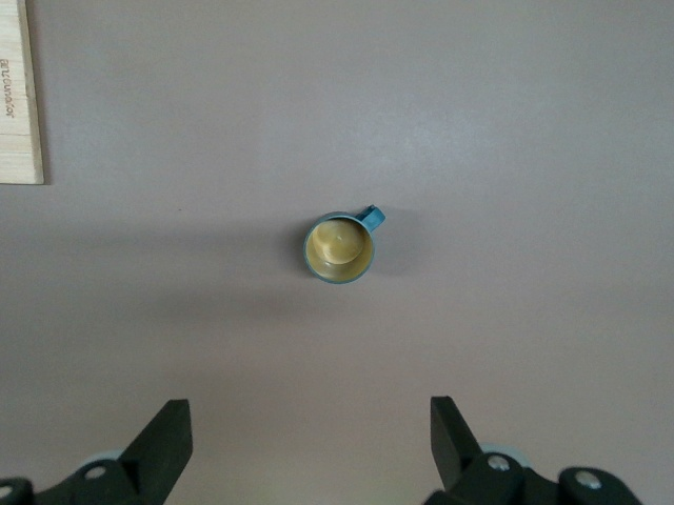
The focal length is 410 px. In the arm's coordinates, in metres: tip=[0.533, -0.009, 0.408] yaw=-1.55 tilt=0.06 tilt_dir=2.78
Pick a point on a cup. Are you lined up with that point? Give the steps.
Cup: pixel (340, 241)
Spot straight below the gripper: (335, 247)
Gap right in the picture ≈ 0.007 m
Gap up in the picture ≈ 0.008 m
Picture right, in the arm's axes = (cos(yaw), sin(yaw)) = (cos(-1.55), sin(-1.55)) = (0.021, -1.000)
Picture up, in the arm's axes = (-sin(yaw), cos(yaw)) = (1.000, 0.021)
Move = gap right × picture right + gap up × picture up = 0.007 × (0.021, -1.000) + 0.008 × (1.000, 0.021) = (0.008, -0.007) m
Target = tip + move = (0.533, -0.009) + (0.008, -0.007) = (0.541, -0.016) m
Length of the move = √(0.008² + (-0.007)²) = 0.011 m
Lined up (within 0.02 m)? 0.011 < 0.02, so yes
